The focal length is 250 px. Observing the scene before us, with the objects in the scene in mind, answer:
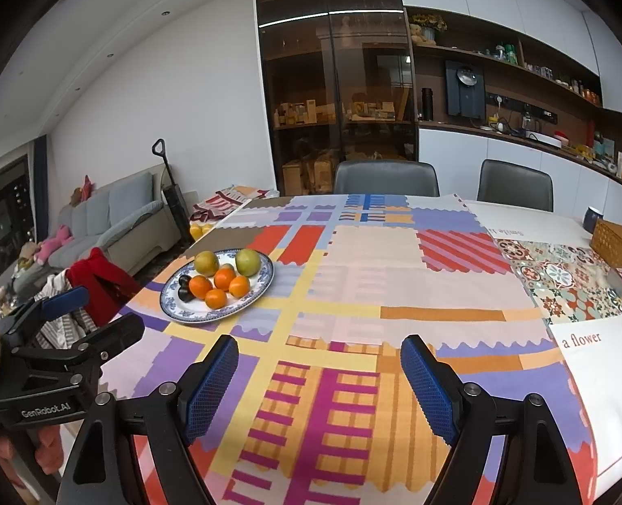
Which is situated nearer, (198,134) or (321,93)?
(321,93)

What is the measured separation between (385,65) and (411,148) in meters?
0.53

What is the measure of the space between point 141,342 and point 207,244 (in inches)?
12.78

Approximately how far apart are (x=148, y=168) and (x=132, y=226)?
732 mm

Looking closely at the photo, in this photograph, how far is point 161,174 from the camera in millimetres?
1882

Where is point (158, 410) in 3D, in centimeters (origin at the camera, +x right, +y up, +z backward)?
(-5.0, -4.9, -5.7)

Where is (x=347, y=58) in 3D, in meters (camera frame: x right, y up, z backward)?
(0.190, 1.095, -1.081)

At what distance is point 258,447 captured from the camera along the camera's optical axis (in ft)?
0.60

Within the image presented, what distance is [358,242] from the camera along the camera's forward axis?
0.52 m

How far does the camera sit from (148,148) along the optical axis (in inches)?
74.44

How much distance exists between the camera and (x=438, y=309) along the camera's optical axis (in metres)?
0.32

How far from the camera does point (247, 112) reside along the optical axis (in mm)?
1598

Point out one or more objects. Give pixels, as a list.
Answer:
- white mat [600,354]

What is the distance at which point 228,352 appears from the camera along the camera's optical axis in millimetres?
99

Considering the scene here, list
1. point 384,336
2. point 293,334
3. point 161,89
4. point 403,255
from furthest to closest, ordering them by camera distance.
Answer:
point 161,89 → point 403,255 → point 293,334 → point 384,336

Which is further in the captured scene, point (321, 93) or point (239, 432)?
point (321, 93)

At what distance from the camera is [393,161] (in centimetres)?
82.2

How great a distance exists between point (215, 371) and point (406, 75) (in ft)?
4.93
